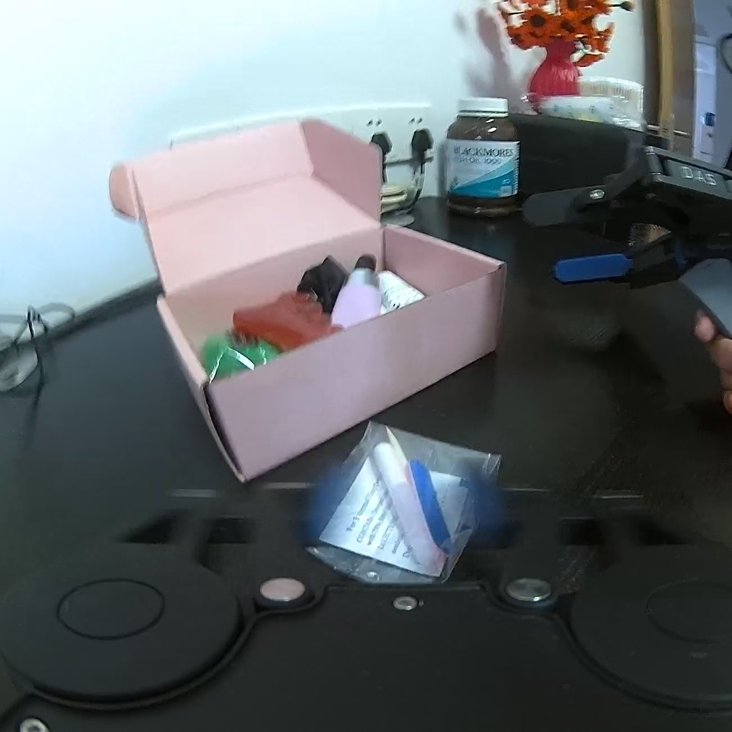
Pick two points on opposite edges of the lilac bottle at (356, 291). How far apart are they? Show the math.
True size ≈ 2.7 cm
Edge pixels: (343, 286), (381, 301)
Apparent size = √((381 - 343)² + (301 - 286)²) = 41 px
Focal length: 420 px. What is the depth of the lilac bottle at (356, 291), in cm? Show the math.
Depth = focal length · true size / apparent size = 420 · 2.7 / 41 = 27.7 cm
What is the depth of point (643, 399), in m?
0.218
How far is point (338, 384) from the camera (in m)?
0.191
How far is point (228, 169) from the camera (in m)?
0.313
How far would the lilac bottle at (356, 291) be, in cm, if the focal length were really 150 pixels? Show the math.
Depth = focal length · true size / apparent size = 150 · 2.7 / 41 = 9.9 cm
